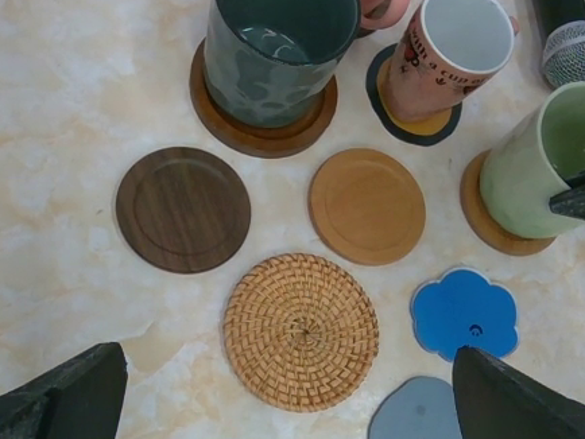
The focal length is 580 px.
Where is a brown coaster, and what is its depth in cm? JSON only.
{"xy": [301, 321], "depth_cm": 39.5}
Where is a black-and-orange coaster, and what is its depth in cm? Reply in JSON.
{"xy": [423, 132], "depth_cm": 45.9}
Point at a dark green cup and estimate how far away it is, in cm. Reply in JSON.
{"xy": [285, 4], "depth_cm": 39.0}
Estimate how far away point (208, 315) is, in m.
0.385
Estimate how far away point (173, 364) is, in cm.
37.3
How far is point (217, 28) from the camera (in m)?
0.341
